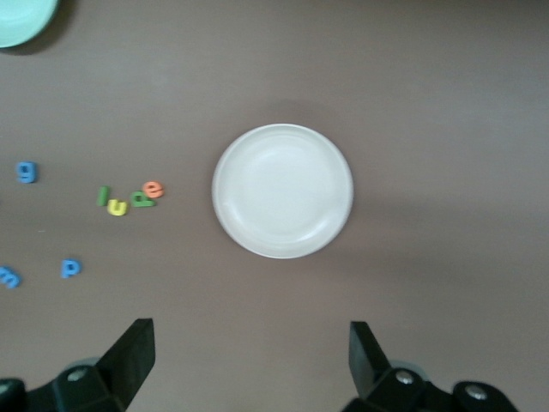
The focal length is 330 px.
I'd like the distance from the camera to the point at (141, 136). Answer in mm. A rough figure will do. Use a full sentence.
Measured from the camera, the point at (141, 136) is 494 mm away.
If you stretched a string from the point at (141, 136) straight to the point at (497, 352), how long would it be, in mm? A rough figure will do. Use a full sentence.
distance from the point at (141, 136) to the point at (497, 352) is roughly 671 mm
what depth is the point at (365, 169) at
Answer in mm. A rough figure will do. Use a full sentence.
From where the picture was taken, the point at (365, 169) is about 493 mm away.
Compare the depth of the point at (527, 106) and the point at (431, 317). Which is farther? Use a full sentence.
Measured from the camera, the farther of the point at (527, 106) and the point at (431, 317) is the point at (431, 317).
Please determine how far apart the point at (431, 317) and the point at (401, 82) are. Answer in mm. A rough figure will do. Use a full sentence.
The vector from the point at (431, 317) to the point at (401, 82) has a length of 372 mm.
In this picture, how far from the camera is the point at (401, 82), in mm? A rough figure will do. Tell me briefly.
The point at (401, 82) is at a depth of 464 mm.
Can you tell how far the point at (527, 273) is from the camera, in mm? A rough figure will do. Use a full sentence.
Measured from the camera, the point at (527, 273) is 519 mm away.
